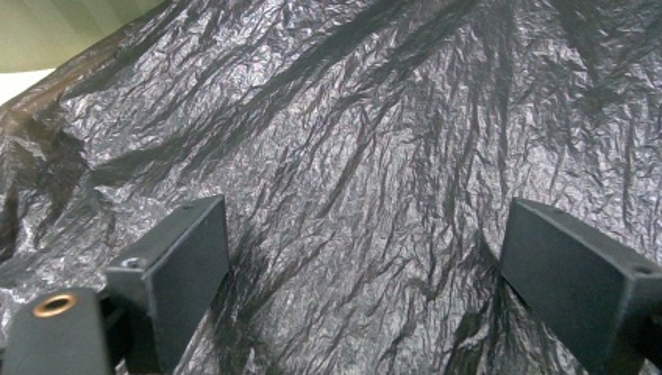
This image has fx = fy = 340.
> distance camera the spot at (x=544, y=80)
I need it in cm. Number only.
14
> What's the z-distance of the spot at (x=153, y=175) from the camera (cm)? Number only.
10
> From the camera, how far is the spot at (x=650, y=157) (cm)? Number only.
12
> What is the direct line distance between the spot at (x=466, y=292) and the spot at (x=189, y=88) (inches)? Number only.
5
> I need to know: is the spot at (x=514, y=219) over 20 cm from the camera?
No.
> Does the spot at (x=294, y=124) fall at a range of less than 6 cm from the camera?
No.
